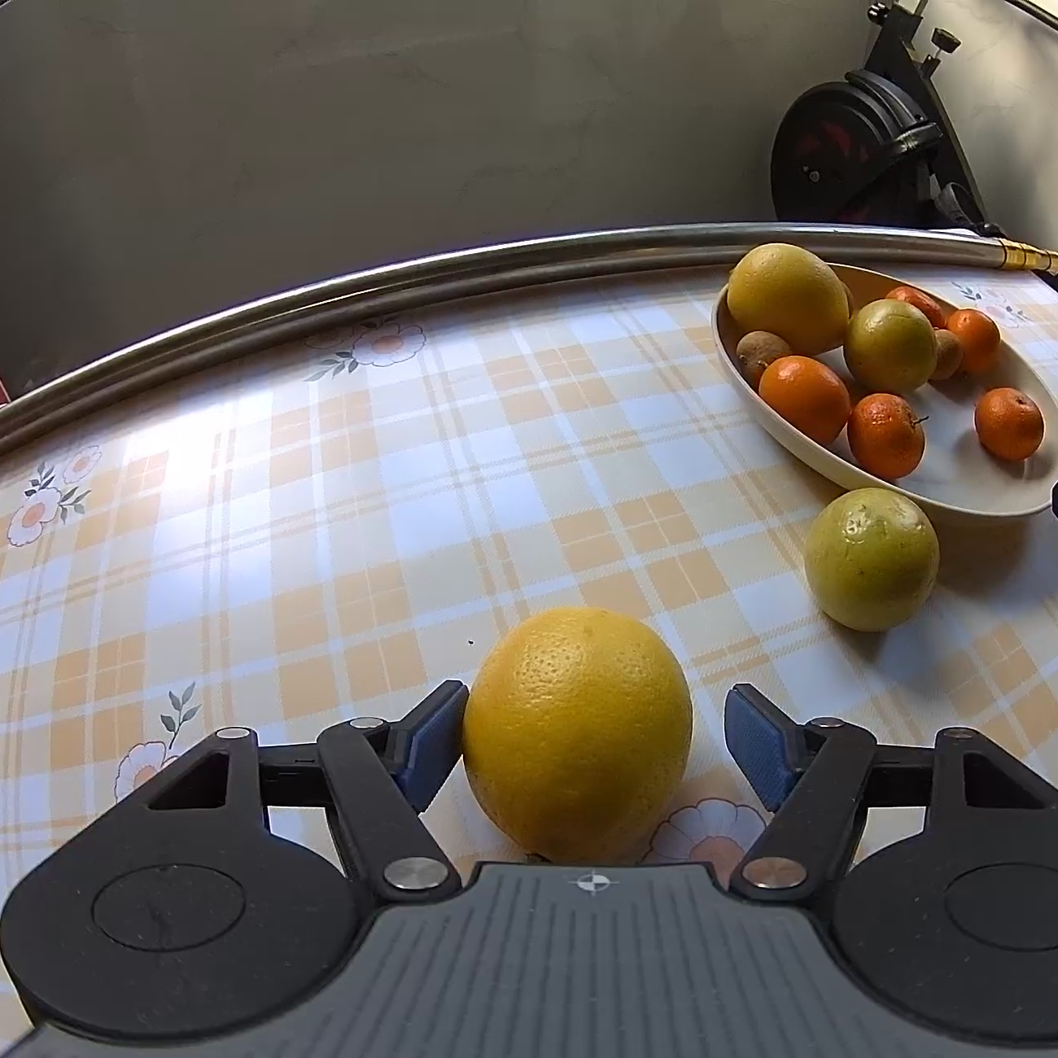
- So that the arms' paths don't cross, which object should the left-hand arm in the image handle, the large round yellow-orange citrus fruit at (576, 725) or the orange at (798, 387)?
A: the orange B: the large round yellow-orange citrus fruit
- B
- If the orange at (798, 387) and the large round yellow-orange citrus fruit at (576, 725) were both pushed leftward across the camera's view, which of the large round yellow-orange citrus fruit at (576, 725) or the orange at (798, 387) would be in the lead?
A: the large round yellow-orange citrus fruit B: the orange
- A
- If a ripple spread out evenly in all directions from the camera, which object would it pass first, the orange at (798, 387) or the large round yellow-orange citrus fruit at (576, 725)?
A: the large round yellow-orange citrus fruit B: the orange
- A
